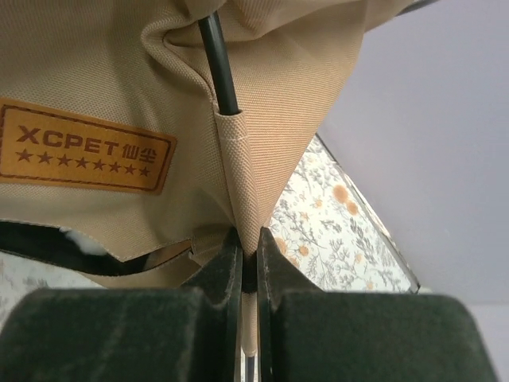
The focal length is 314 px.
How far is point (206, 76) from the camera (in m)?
0.10
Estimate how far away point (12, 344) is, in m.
0.03
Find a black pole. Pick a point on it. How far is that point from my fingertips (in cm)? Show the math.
Where the fingertips would meet: at (251, 234), depth ≈ 14.9 cm
Black pole: at (221, 72), depth ≈ 9.4 cm
Ahead = object depth - fingertip depth = 9.4 - 14.9 = -5.5 cm
Right of the fingertips ≈ -0.9 cm
Down from the fingertips ≈ -5.6 cm
Total distance = √(ahead² + right² + down²) = √((-5.5)² + (-0.9)² + (-5.6)²) = 7.9 cm
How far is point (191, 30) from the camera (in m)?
0.10
